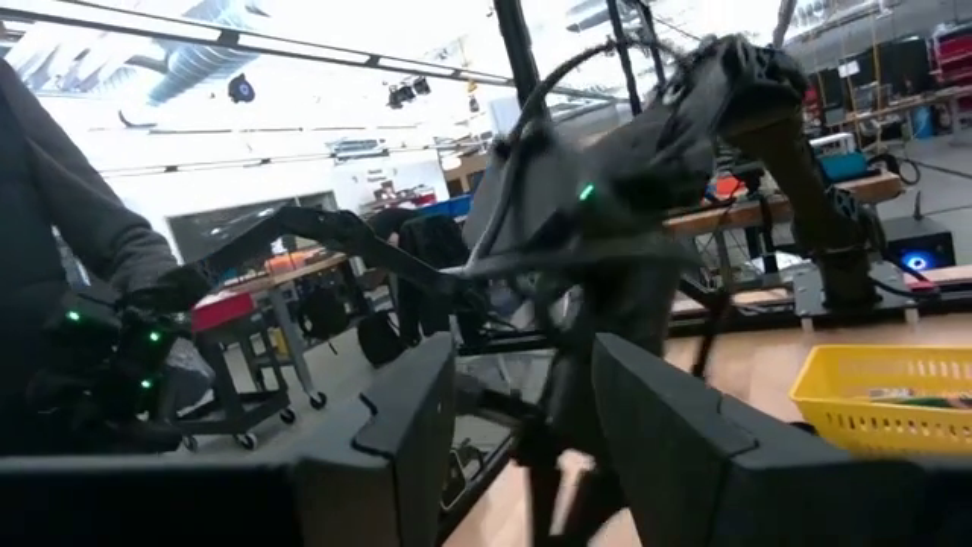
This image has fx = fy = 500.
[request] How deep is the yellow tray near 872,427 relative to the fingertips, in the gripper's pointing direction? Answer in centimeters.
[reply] around 22.3 centimetres
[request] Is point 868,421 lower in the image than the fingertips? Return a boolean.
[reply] true
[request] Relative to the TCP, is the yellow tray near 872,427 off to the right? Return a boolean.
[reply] true
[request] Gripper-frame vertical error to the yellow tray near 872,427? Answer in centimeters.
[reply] down by 19.7 centimetres
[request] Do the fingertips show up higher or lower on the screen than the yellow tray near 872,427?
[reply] higher
